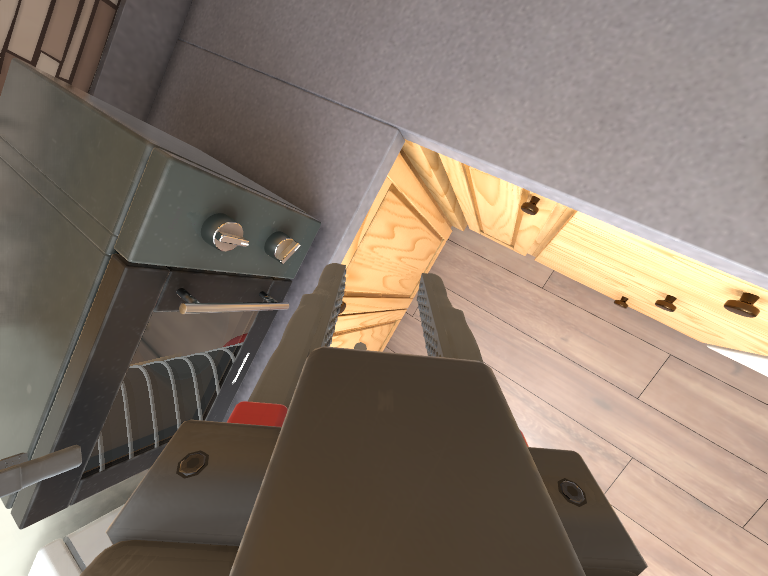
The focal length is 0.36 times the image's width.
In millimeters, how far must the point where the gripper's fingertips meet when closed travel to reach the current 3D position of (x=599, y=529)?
131

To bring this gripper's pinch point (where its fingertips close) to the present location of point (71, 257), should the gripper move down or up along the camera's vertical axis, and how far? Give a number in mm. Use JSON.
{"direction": "up", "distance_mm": 29}

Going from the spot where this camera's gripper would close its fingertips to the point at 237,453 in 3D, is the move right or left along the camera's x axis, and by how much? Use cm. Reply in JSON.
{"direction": "left", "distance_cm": 2.5}

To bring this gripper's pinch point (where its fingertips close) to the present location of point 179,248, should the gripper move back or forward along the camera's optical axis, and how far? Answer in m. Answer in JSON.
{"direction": "forward", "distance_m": 0.158}

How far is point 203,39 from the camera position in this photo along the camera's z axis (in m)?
0.653

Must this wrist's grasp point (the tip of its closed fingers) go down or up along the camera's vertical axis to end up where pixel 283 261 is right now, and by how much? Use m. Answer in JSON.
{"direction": "up", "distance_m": 0.034}

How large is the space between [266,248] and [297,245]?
0.139 ft

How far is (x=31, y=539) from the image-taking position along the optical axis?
1.065 metres

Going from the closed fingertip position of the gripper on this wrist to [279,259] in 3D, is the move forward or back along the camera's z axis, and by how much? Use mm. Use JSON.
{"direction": "forward", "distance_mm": 255}

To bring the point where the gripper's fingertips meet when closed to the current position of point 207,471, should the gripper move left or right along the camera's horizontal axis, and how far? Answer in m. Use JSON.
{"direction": "left", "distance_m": 0.029}

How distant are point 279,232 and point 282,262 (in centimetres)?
4.4

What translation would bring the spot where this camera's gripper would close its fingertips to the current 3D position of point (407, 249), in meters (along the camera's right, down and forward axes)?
(0.071, -0.111, 0.733)

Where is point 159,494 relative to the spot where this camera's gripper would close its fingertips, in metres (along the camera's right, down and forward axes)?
(-0.034, 0.036, -0.121)

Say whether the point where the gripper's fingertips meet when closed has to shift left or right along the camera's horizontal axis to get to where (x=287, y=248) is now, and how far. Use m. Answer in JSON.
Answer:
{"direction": "left", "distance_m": 0.137}

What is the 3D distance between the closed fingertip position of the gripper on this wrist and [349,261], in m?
0.475

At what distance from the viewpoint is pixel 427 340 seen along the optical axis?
12.8cm

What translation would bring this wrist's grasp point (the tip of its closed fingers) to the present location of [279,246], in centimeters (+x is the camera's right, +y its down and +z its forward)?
(-14.4, -5.4, 25.2)

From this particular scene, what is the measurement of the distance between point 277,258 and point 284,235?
1.36 inches

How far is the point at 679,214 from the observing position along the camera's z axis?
355 millimetres

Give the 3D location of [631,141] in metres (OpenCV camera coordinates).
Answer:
(0.306, -0.181, 0.374)
